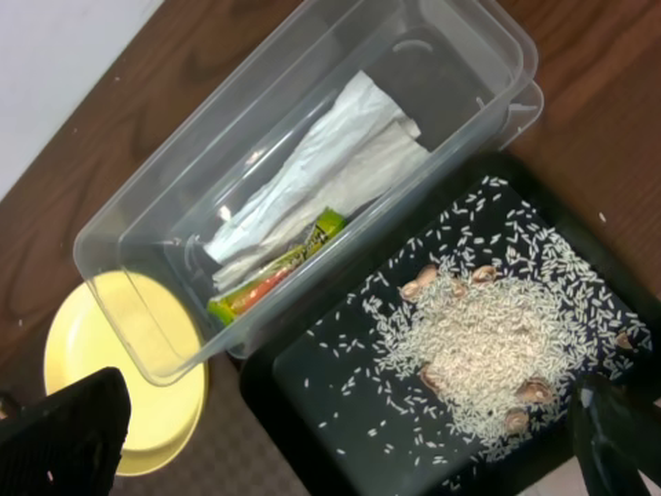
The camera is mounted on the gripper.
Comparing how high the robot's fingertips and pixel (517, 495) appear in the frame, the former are higher.
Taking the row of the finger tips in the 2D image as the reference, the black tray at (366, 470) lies below it.
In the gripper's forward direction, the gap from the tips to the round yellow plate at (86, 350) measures 287 mm.
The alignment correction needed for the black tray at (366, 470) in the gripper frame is 18 mm right and 239 mm down.
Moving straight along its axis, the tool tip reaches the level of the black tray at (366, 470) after 177 mm.
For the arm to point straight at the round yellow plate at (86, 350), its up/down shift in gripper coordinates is 208 mm down.
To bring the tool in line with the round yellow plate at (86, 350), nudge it left.
